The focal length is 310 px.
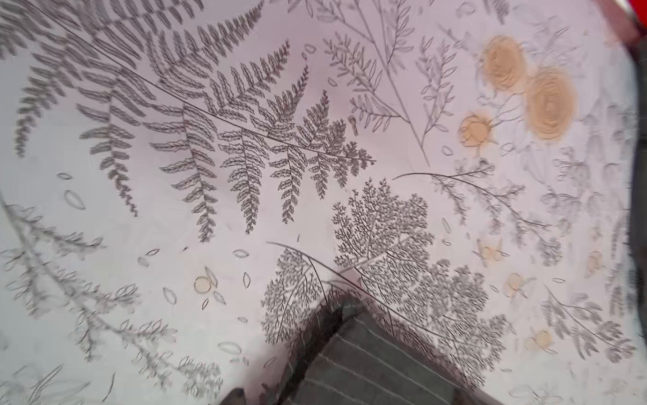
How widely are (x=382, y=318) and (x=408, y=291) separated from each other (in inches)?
0.78

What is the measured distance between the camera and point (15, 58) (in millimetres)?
132

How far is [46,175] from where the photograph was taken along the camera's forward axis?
135 mm

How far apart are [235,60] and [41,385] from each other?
152 millimetres

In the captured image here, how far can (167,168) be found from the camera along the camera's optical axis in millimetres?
144

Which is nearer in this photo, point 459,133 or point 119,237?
point 119,237

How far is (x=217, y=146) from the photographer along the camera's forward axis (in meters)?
0.147

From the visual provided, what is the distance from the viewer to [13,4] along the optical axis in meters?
0.131

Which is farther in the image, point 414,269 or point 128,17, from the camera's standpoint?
point 414,269

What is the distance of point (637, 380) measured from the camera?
0.716 ft

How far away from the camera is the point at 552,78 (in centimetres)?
18.4

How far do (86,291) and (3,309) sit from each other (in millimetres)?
28

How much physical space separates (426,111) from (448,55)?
30 mm

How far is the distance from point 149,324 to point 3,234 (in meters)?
0.062

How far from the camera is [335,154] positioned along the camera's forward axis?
158 millimetres

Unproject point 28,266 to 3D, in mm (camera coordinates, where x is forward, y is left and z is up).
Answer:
(135, 117, -24)

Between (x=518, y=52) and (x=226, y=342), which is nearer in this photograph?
(x=226, y=342)

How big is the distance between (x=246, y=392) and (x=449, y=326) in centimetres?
11.8

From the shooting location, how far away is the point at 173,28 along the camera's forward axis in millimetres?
142

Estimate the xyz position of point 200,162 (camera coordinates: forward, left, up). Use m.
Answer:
(0.146, 0.054, 0.016)

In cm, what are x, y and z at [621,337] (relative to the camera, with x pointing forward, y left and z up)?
(21.1, -22.5, -9.5)
